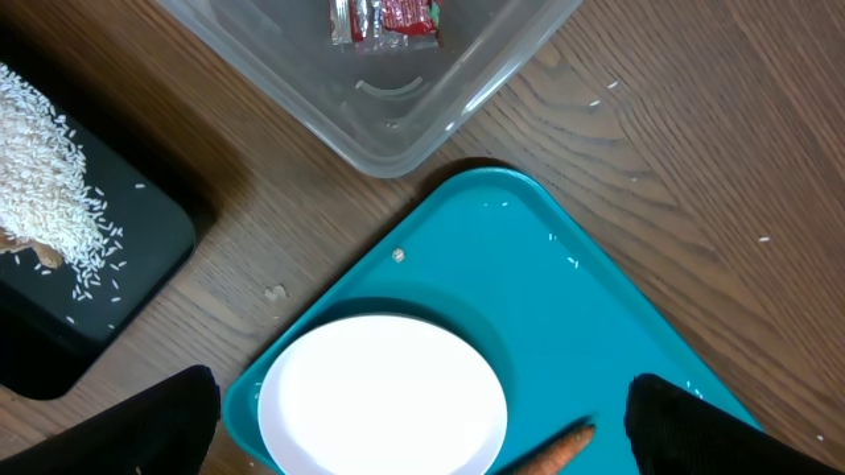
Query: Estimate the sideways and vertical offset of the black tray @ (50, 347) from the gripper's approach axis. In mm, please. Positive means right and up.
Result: (-272, -136)
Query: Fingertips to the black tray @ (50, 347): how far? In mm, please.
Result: 349
